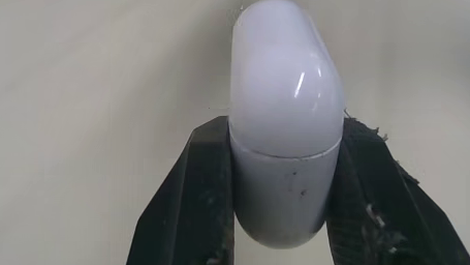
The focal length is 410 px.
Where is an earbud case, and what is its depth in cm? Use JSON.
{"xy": [284, 104], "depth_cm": 6.7}
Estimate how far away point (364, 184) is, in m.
0.064
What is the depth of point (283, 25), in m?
0.080
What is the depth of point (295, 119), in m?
0.066
